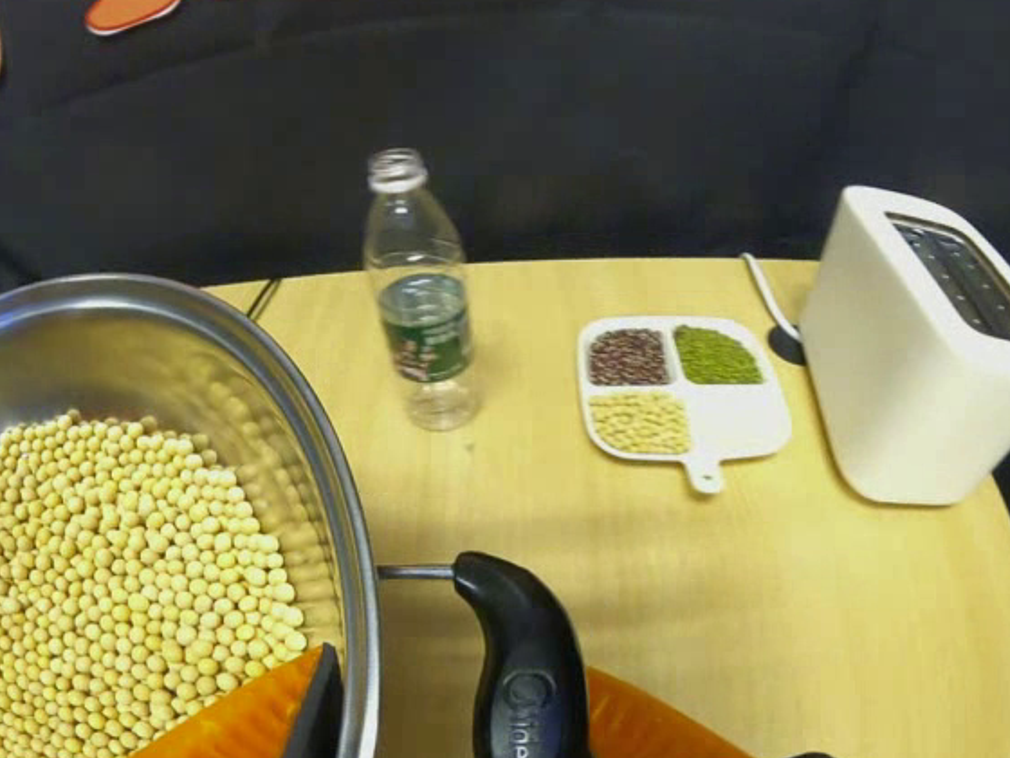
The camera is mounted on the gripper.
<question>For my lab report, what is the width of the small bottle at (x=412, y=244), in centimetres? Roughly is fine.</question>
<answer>about 5 centimetres</answer>
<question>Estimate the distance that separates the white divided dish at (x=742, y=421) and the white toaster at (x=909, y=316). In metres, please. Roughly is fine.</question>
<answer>about 0.16 metres</answer>
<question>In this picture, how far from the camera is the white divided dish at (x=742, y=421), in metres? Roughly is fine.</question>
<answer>about 0.37 metres</answer>
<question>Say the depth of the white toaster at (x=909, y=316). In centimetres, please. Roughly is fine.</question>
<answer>about 23 centimetres</answer>
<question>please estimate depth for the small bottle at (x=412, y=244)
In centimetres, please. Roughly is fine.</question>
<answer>about 32 centimetres</answer>
